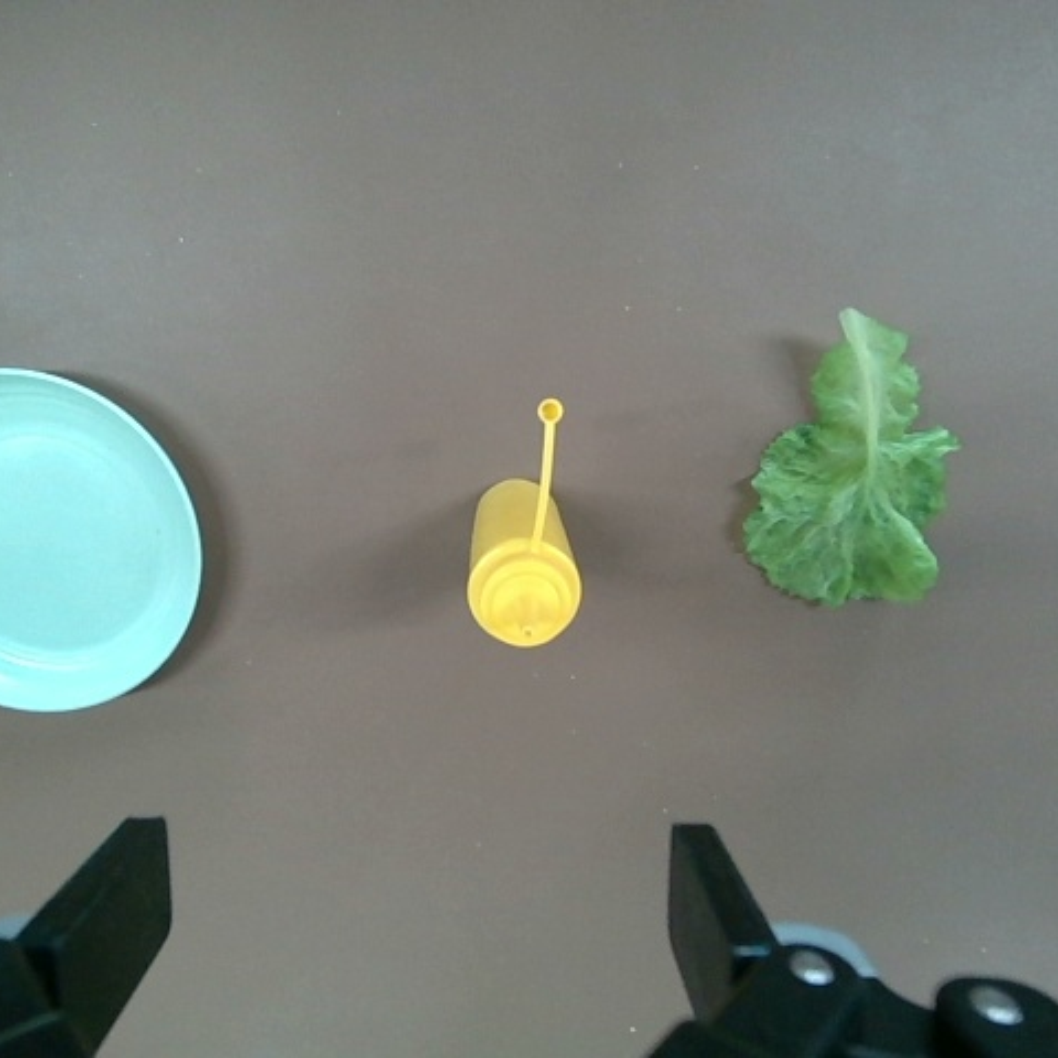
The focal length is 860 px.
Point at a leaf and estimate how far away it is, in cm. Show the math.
Pixel: (847, 483)
Opposite edges: (831, 605), (880, 325)
Apparent size = sqrt((880 - 831)^2 + (605 - 325)^2) = 284 px
Real size ≈ 16.0 cm
Distance from the camera = focal length * real size / apparent size = 860 * 16.0 / 284 = 48.5 cm
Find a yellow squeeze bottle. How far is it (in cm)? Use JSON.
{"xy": [525, 578], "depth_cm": 34.4}
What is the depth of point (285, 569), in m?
0.502
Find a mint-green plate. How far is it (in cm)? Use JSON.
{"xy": [25, 527], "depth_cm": 49.1}
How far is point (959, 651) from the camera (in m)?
0.512
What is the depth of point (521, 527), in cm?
37.6
